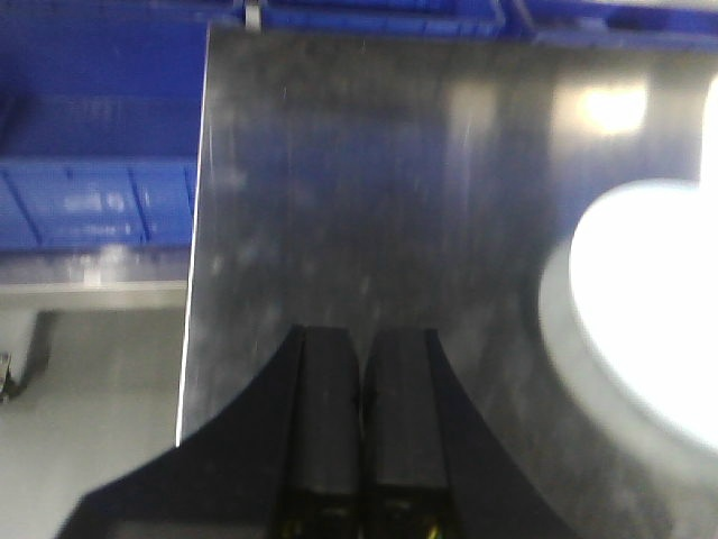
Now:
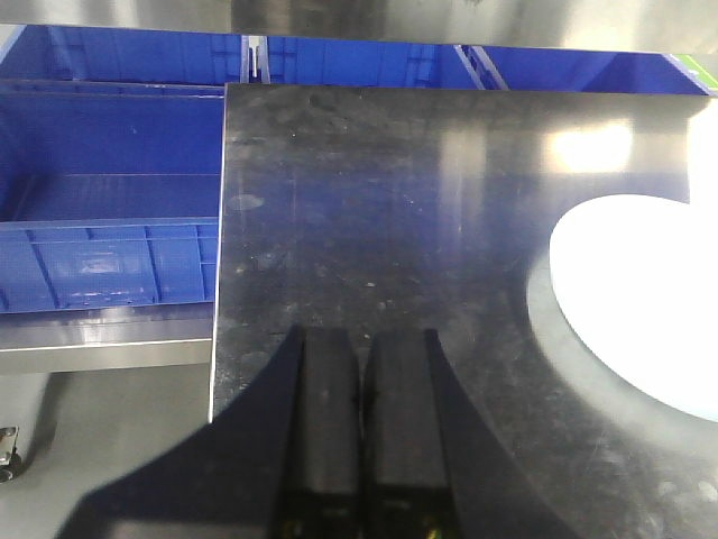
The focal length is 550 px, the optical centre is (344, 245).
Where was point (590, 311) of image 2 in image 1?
[609, 323]
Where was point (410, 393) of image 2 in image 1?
on the gripper
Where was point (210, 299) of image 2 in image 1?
hidden
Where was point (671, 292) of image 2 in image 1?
[698, 299]
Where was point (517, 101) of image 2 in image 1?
[543, 54]
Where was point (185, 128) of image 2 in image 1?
[174, 52]
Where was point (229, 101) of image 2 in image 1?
[211, 48]
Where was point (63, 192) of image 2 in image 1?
[44, 118]
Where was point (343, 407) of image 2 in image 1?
on the gripper
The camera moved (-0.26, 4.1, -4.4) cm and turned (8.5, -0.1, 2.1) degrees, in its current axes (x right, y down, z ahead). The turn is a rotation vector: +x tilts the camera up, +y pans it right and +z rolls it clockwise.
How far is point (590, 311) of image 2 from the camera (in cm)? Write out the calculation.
In image 1: (609, 323)
Lens distortion: small
With the camera's turn undone = (609, 323) rotated by (-8.5, 0.1, -2.1) degrees = (623, 398)
Parallax in y = 398 − 311 = 87 px
Pixels from centre = 398 − 245 = 153 px
Depth = (focal length × move down − pixels from centre × move ahead) ÷ parallax = (550 × 4.1 − 153 × (-4.4)) ÷ 87 = (2255 − (-673.2)) ÷ 87 = 2928.2 ÷ 87 = 33.7 cm
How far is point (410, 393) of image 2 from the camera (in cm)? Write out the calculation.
In image 1: it moves with the camera, so can't triangulate
Depth by eye ≈ 9.0 cm
